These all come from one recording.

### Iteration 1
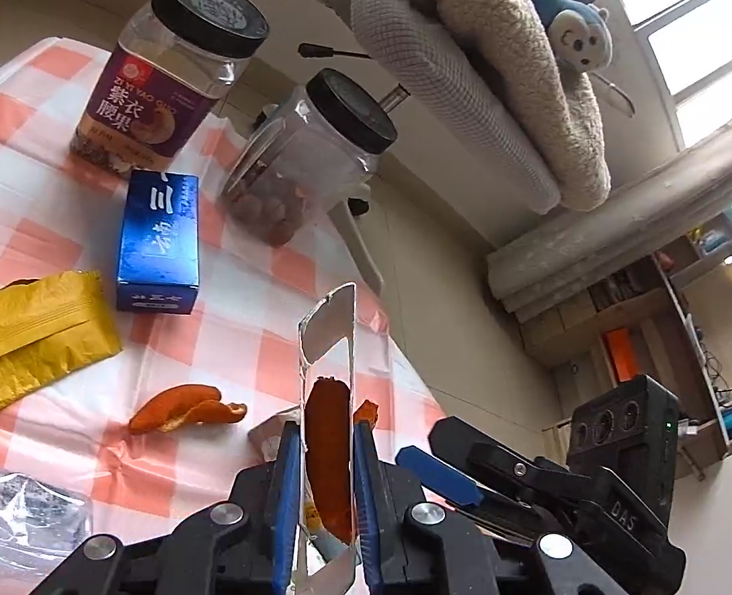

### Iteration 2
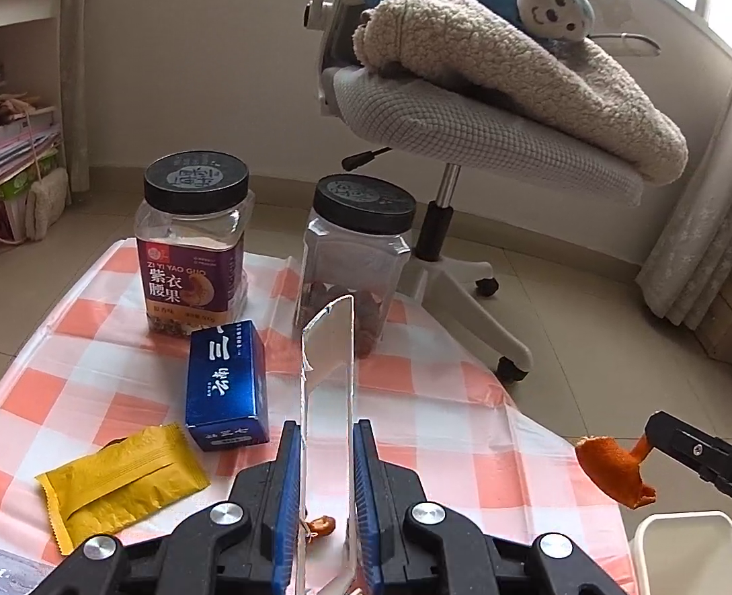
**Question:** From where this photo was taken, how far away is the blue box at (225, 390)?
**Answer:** Roughly 300mm

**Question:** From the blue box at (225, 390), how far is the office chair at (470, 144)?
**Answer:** Roughly 340mm

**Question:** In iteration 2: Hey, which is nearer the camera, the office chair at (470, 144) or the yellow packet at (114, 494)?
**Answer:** The yellow packet

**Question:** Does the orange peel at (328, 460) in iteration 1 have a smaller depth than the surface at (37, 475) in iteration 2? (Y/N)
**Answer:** Y

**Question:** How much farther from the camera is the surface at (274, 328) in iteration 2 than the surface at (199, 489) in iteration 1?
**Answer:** 191mm

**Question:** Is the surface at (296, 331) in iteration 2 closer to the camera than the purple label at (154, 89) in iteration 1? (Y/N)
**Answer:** N

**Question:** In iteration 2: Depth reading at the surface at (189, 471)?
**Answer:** Roughly 274mm

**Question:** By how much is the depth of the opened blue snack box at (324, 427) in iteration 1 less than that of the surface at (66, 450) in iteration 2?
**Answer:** 142mm

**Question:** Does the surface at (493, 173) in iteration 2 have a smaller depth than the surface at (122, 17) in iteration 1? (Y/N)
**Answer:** Y

